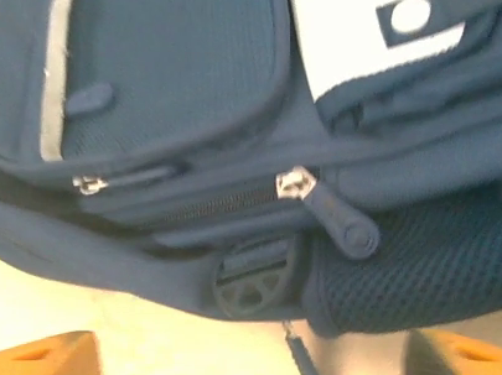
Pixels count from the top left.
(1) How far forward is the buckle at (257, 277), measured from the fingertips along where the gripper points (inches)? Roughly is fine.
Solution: 2 inches along the approach axis.
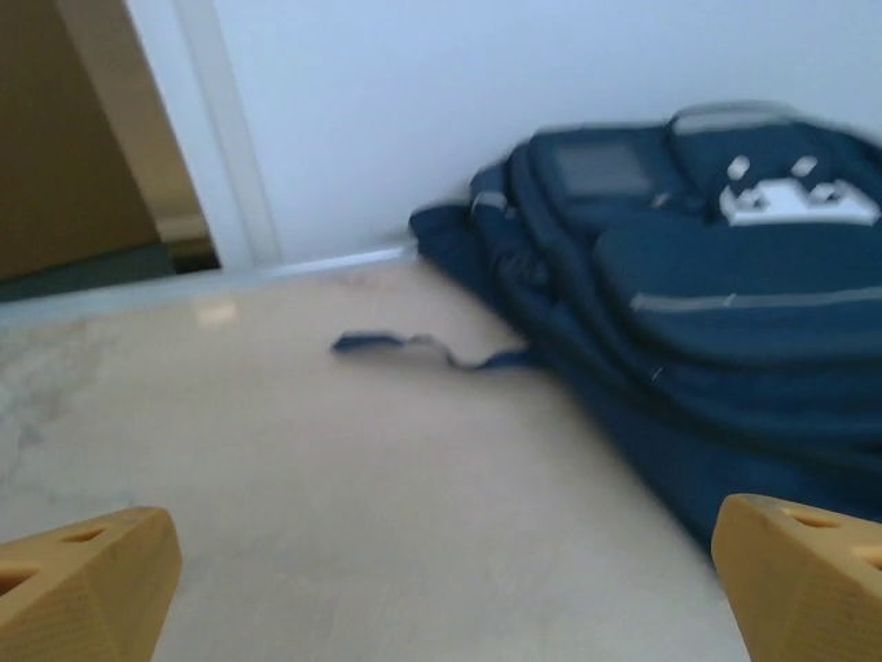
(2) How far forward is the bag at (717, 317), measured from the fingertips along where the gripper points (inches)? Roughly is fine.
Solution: 8 inches along the approach axis.
